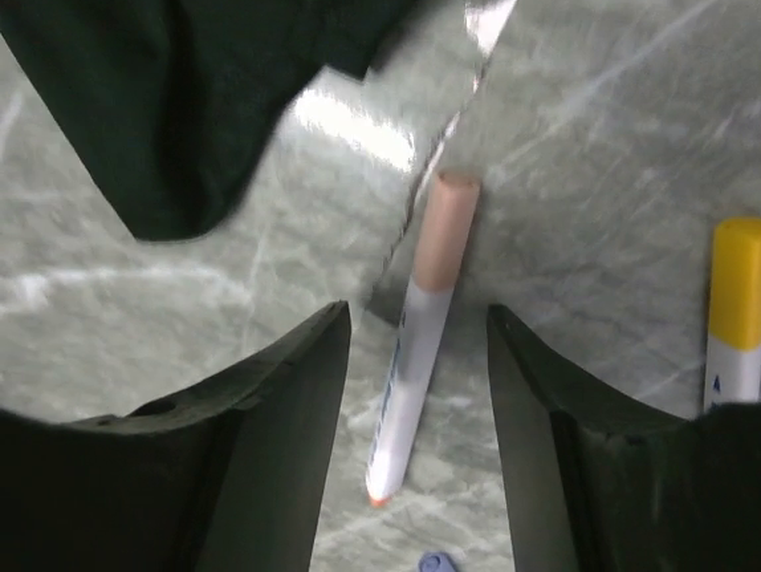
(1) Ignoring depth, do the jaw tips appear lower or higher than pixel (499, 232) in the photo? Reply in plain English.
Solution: In the photo, the jaw tips appear lower than pixel (499, 232).
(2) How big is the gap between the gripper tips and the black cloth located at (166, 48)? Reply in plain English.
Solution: The black cloth lies roughly 3.7 in from the fingertips.
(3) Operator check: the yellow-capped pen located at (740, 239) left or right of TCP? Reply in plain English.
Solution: To center on the yellow-capped pen located at (740, 239), the arm must translate right.
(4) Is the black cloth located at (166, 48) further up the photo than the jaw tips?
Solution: Yes.
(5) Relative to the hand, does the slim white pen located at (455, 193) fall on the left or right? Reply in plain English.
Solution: To grasp the slim white pen located at (455, 193), the jaws have to slide right.
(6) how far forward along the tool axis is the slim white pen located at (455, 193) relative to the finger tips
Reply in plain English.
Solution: Looking down the gripper's axis, the fingertips are behind the slim white pen located at (455, 193) by 0.5 in.
